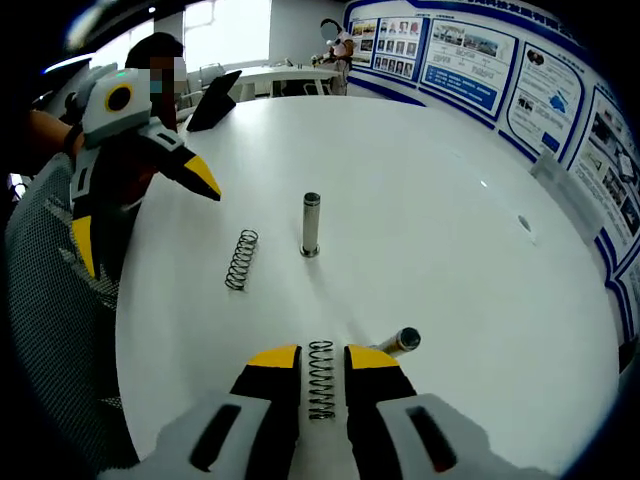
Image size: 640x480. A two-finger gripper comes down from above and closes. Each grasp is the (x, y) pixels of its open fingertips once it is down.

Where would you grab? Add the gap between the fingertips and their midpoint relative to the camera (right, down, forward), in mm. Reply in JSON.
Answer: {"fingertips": [[228, 236], [271, 242]], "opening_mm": 43, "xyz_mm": [-67, -7, 180]}

